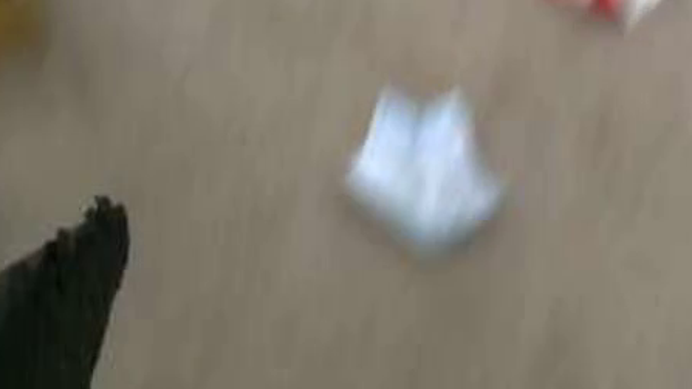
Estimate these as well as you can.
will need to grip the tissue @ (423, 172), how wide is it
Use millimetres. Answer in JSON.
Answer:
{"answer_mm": 115}
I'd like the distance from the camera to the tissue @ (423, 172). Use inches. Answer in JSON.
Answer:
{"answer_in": 24.5}
